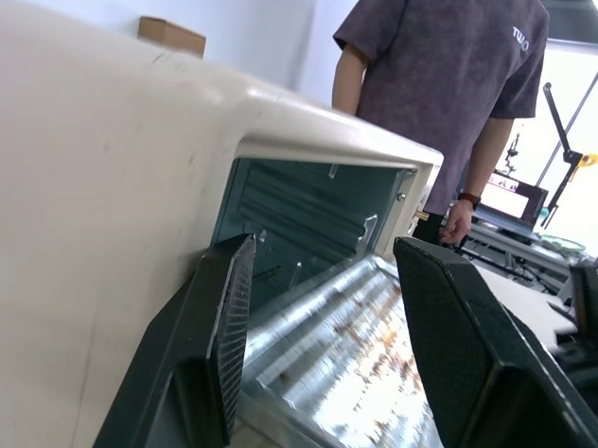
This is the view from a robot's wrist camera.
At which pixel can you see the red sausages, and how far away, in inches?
Not found

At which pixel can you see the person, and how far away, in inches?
(440, 81), 35.1 inches

